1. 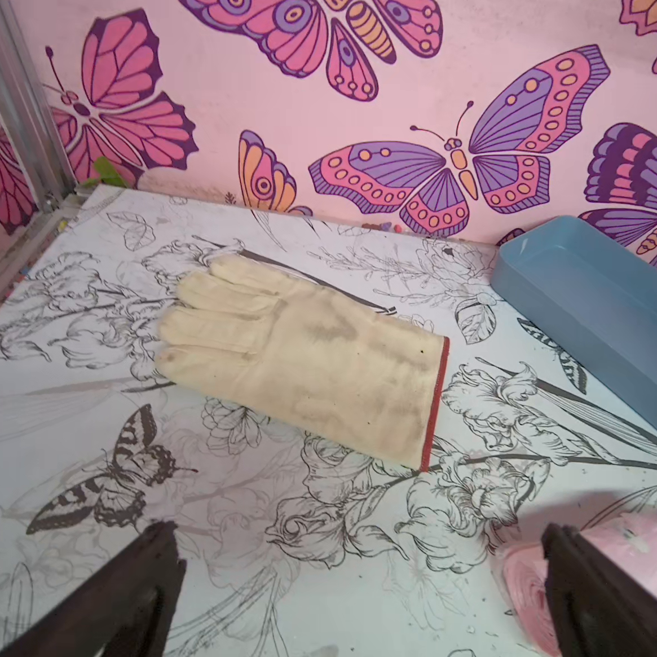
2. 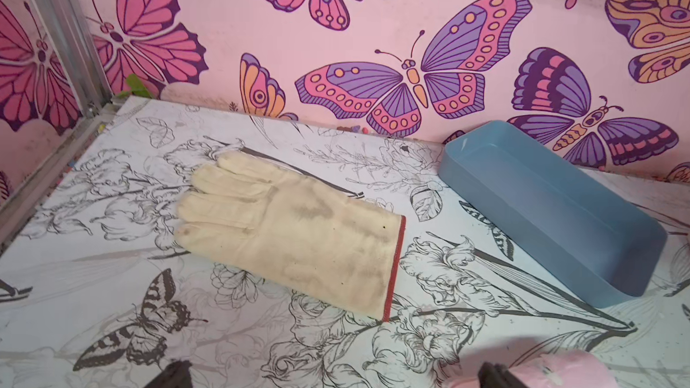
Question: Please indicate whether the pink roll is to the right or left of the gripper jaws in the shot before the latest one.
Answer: right

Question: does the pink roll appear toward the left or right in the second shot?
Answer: right

